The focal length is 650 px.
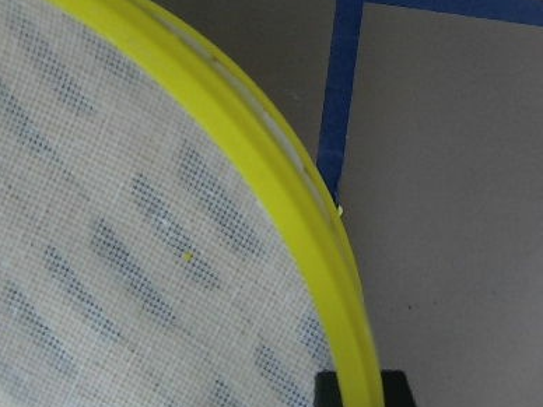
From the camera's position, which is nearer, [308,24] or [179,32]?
[179,32]

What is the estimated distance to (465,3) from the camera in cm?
23.2

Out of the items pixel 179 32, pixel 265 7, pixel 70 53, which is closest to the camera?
pixel 179 32

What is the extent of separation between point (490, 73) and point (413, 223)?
0.06 m

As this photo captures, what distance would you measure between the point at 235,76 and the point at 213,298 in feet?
0.19

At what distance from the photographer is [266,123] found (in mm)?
126

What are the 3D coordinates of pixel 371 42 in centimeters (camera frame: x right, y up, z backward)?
(3.7, 5.9, -23.5)

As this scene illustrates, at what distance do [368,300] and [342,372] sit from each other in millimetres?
130

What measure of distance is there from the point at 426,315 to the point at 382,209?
0.05 meters

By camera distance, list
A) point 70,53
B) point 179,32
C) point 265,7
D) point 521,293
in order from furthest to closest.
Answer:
point 521,293
point 265,7
point 70,53
point 179,32

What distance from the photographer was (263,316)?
158 mm

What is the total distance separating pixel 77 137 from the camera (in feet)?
0.51

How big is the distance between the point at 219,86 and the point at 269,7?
123 millimetres

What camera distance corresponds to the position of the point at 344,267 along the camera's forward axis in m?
0.13

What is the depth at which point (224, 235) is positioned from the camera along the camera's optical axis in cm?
15.5

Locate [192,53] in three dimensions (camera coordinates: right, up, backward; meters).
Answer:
(-0.015, 0.028, -0.120)

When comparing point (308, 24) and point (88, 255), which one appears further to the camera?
point (308, 24)

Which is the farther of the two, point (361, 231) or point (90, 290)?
point (361, 231)

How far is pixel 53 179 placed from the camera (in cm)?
15.9

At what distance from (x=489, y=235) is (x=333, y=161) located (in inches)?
2.69

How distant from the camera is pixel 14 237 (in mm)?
164

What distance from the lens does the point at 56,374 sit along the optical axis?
172mm

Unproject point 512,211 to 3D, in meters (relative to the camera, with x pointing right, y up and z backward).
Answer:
(0.094, -0.003, -0.249)
